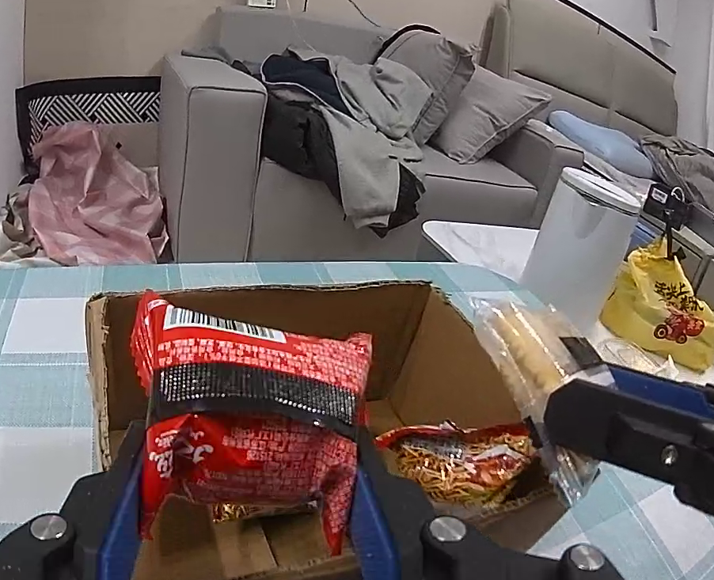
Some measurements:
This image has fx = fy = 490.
**Which is farther from the spot the photo was taken from, the white canister located at (579, 240) or the spot at (187, 418)?**
white canister located at (579, 240)

**Give me the range from the camera to the spot at (610, 61). Report lengths in millimetres.**
2792

**Tell me if the orange snack pack located at (461, 454) is farther away than the red snack bag located at (255, 407).**
Yes

**I need to know if the open cardboard box located at (421, 351) is closer than 200 millimetres to the camera.**
No

**Depth of the spot at (453, 549) from the viewer? Report lengths in millimetres.**
73

**how far apart the red snack bag located at (255, 407) and the open cardboard box located at (421, 351)
Report lengths in millimetres.**
290

**Quick one: depth of the spot at (55, 54)? Report lengths in millimetres.**
1647

